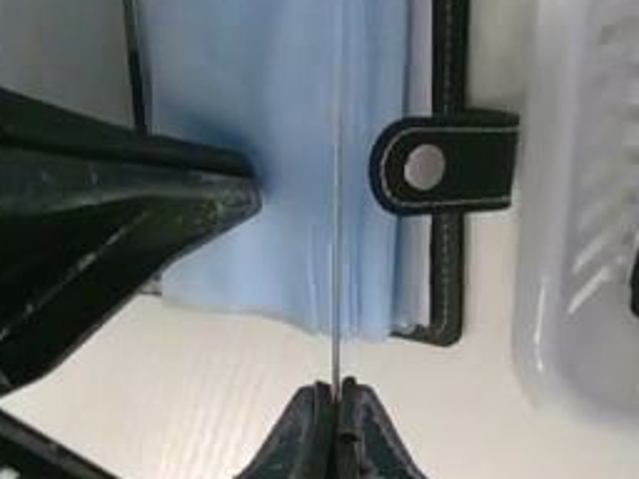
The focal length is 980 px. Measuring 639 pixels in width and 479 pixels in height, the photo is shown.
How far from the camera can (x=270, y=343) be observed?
288mm

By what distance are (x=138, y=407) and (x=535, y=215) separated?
176 mm

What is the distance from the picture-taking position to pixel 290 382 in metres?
0.289

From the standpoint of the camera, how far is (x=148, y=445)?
1.071 feet

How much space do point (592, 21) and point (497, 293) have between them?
84 millimetres

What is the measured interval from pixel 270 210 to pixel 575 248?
89 mm

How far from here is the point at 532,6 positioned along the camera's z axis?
222 mm

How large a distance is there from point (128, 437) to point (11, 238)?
0.440ft

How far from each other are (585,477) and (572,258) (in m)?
0.077

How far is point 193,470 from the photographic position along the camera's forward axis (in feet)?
1.051

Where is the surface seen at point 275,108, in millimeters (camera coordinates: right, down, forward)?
(-11, -33, 253)

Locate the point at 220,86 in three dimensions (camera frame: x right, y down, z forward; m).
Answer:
(-0.025, -0.040, 0.259)

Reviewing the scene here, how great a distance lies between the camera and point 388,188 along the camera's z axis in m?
0.218

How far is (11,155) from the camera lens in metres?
0.205

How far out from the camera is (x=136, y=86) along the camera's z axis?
272 mm

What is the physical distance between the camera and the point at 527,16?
0.223 m

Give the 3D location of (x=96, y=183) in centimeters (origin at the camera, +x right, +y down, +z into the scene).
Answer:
(-4.9, -1.2, 21.8)
